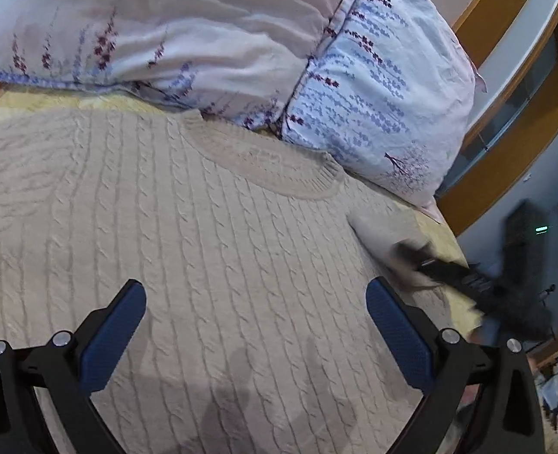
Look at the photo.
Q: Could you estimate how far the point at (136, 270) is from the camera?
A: About 13.9 cm.
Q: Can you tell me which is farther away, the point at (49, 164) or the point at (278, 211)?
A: The more distant is the point at (278, 211).
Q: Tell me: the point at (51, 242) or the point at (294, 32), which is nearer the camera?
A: Should be the point at (51, 242).
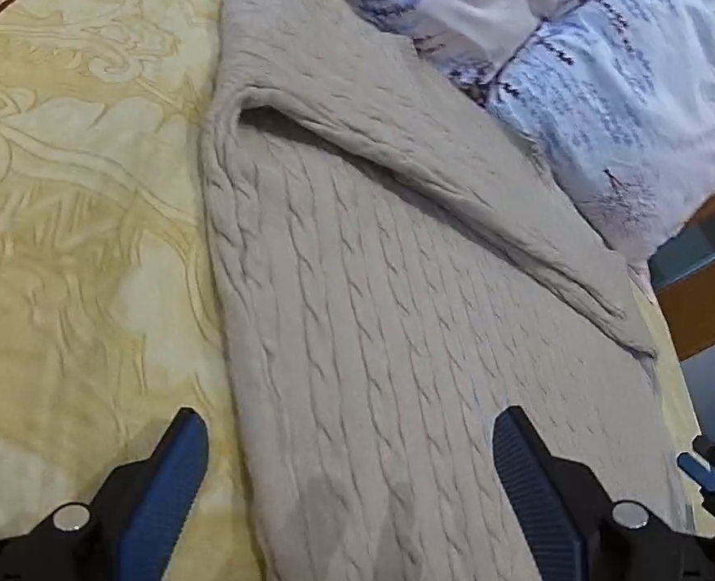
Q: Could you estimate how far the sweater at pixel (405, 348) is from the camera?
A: About 18.8 cm.
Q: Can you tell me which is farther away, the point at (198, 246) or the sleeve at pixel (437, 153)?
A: The more distant is the sleeve at pixel (437, 153).
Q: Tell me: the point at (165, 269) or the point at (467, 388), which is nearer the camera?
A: Should be the point at (165, 269).
